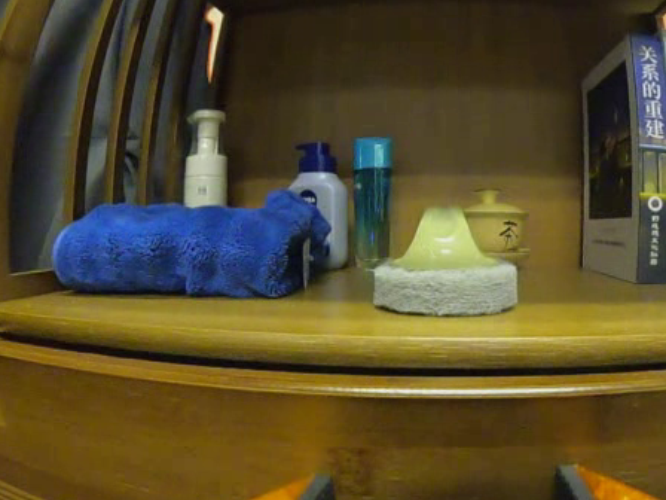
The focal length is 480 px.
The z-distance from the camera to the surface at 155,218 is 30.6 cm.
The surface at 143,451 lies at roughly 16.4 cm from the camera.
Measured from the camera, the surface at 124,331 is 20.2 cm away.
The range from the camera to the drawer located at 434,447 is 13.9 cm.
